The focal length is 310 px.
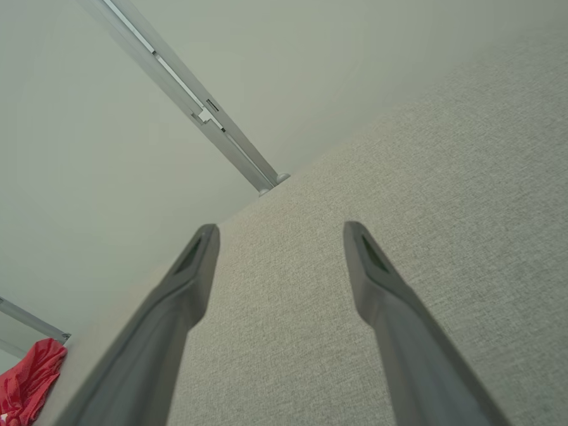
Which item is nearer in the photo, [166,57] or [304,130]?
[166,57]

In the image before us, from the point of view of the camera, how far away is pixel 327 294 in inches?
10.40

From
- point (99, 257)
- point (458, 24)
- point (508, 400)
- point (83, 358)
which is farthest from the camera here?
point (99, 257)

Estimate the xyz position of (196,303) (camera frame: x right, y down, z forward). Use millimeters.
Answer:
(-23, 24, 83)

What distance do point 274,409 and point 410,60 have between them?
0.727 meters

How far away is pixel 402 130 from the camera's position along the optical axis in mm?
375

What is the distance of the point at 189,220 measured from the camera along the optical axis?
2.930 ft

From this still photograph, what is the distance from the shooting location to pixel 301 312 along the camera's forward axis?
0.879ft

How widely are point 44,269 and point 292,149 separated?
89.1 cm

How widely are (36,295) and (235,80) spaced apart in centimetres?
101.1

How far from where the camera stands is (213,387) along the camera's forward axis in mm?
271

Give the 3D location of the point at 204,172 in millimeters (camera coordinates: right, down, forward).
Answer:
(-209, -107, 814)

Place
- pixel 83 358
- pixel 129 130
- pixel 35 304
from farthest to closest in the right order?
pixel 35 304, pixel 129 130, pixel 83 358

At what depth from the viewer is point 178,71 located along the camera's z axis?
681 millimetres

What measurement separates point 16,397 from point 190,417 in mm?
416

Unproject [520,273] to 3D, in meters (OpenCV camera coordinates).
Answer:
(0.140, 0.036, 0.188)

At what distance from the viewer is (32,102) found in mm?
694

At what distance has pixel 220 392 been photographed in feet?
0.866

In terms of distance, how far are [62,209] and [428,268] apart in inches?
38.19

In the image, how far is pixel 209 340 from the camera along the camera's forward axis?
31.6 cm

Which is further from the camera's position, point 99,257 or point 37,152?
point 99,257

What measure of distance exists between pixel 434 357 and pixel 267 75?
2.362 feet
